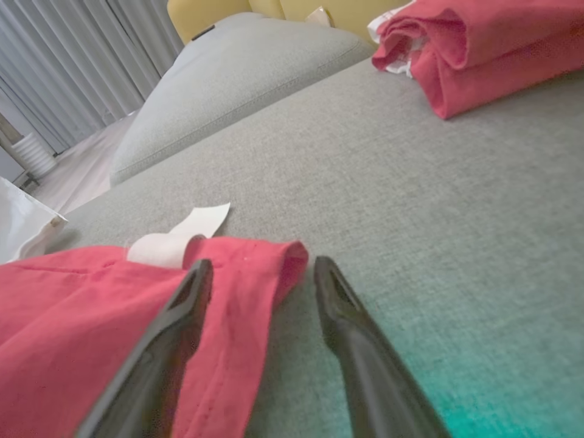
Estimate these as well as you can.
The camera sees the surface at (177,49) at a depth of 3207 millimeters.
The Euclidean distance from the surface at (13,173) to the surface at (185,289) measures 3241 millimeters.
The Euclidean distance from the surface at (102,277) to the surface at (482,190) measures 158 millimeters.
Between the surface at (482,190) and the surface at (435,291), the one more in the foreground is the surface at (435,291).
